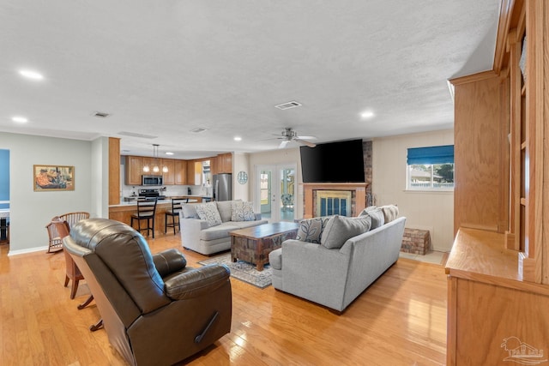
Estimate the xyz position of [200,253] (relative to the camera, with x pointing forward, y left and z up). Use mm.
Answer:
(4695, 1403, -1330)

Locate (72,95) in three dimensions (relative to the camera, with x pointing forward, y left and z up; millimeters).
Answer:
(2799, 2277, 986)

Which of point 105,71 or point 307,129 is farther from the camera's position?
point 307,129

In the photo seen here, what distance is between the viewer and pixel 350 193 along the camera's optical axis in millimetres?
6066

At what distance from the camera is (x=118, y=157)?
5.41 metres

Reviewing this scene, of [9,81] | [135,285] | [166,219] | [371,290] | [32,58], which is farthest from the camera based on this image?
[166,219]

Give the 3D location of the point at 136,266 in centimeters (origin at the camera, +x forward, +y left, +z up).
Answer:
(154, 85, -52)

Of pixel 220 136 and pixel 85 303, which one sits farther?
pixel 220 136

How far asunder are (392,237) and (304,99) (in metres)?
2.34

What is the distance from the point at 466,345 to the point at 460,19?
1.83 m

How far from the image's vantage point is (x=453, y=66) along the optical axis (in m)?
2.18

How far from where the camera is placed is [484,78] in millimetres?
2277

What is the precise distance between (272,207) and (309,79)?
586cm

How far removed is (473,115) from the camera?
231 cm

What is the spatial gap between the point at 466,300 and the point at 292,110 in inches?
113

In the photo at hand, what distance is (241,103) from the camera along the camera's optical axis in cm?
314

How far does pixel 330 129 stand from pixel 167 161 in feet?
23.4

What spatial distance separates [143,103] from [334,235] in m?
2.79

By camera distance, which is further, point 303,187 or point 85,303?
point 303,187

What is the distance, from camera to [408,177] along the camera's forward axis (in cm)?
539

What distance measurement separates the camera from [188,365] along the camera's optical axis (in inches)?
74.1

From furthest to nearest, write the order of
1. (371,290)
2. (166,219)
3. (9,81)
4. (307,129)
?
(166,219)
(307,129)
(371,290)
(9,81)

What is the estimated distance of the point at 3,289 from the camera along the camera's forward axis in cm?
321
